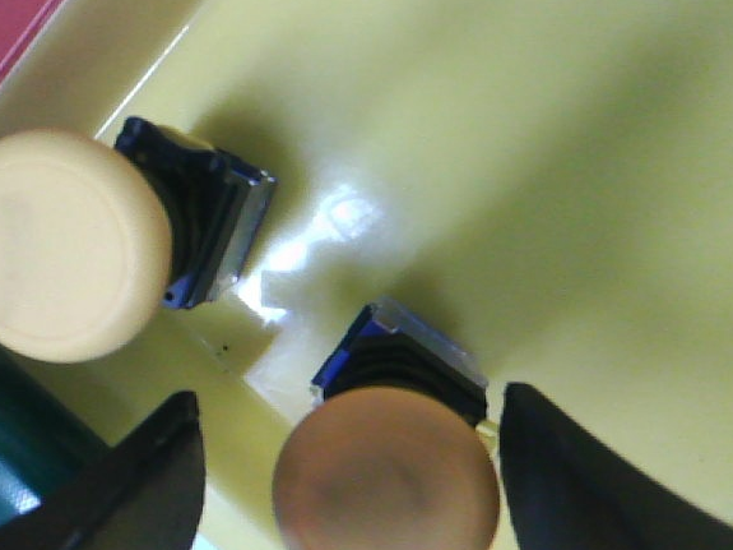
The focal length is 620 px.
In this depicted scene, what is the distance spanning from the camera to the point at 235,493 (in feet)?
0.508

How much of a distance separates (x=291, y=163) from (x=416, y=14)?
0.049 meters

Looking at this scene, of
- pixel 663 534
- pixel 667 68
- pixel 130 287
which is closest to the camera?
pixel 663 534

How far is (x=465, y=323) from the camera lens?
0.168m

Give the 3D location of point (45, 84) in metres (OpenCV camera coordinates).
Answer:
(-0.080, -0.047, 0.154)

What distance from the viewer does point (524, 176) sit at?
0.532 ft

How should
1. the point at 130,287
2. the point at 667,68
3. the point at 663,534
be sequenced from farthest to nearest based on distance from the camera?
the point at 667,68, the point at 130,287, the point at 663,534

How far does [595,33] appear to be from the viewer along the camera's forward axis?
154mm

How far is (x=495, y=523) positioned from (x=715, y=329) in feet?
0.316

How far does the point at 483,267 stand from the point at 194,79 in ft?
0.299

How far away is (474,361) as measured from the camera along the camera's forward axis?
0.553 feet

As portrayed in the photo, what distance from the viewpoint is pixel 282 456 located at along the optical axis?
10.5 centimetres

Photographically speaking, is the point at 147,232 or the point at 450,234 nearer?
the point at 147,232

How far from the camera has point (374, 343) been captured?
134 mm

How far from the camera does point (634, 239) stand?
16.2 cm

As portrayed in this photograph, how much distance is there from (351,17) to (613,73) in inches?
2.63

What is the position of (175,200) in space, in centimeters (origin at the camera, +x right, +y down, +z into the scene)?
(-3.8, -1.5, 12.2)

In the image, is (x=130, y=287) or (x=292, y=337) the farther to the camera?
(x=292, y=337)

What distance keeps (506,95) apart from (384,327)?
68mm

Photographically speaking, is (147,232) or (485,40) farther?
(485,40)

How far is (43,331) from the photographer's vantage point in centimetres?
9.4

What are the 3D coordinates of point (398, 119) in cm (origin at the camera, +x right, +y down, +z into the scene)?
(0.8, -4.0, 16.2)

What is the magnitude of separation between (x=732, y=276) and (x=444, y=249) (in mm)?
72
